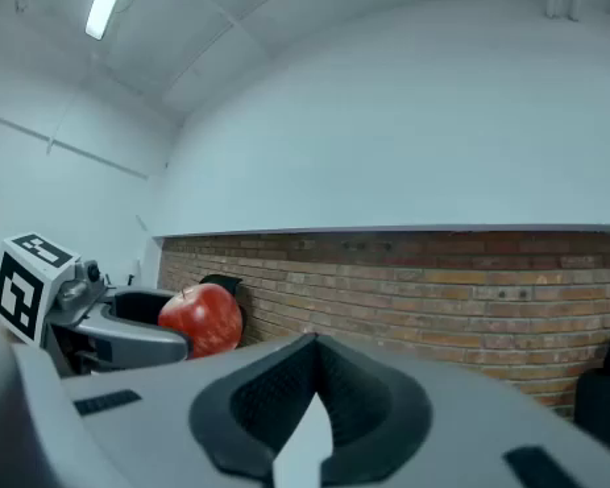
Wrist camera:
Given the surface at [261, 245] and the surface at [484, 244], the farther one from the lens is the surface at [261, 245].
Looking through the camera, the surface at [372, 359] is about 7.7 centimetres away.
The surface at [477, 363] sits 48.9 centimetres from the camera.
